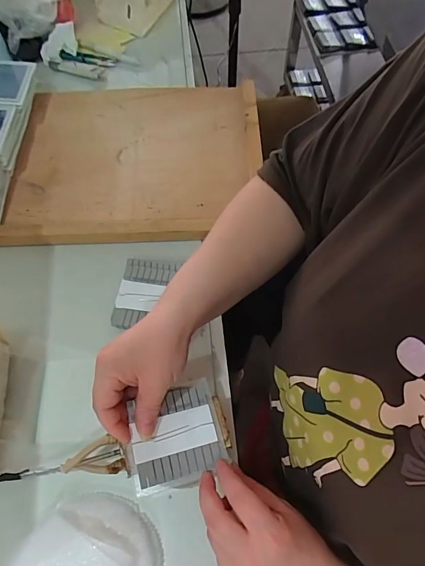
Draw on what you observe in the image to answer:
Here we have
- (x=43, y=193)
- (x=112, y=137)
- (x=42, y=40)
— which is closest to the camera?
(x=43, y=193)

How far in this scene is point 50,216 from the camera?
530 mm

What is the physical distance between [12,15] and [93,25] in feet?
0.450

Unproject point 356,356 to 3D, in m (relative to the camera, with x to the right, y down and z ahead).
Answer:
(0.102, 0.053, 0.262)

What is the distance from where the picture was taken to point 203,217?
50.9cm

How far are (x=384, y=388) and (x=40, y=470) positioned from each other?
339mm

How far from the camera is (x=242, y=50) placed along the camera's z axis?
2318 millimetres

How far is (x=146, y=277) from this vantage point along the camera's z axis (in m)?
0.461

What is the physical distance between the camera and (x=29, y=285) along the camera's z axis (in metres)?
0.538

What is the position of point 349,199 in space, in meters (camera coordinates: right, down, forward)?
(0.109, -0.065, 0.307)

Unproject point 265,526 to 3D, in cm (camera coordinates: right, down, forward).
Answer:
(4.1, 18.8, 27.2)

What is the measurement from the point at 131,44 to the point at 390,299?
76.9cm

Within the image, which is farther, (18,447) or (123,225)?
(123,225)

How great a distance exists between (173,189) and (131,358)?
311 millimetres

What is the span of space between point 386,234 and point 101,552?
343 mm

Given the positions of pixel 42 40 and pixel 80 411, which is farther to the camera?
pixel 42 40

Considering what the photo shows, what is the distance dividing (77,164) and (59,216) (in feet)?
0.338

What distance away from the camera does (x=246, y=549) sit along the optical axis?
0.269 m

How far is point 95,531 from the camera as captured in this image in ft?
1.052

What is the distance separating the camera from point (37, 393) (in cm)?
41.0

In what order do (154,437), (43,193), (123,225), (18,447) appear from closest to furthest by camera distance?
1. (154,437)
2. (18,447)
3. (123,225)
4. (43,193)

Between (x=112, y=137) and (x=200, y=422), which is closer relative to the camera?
(x=200, y=422)

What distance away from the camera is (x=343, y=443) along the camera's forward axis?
0.263 m
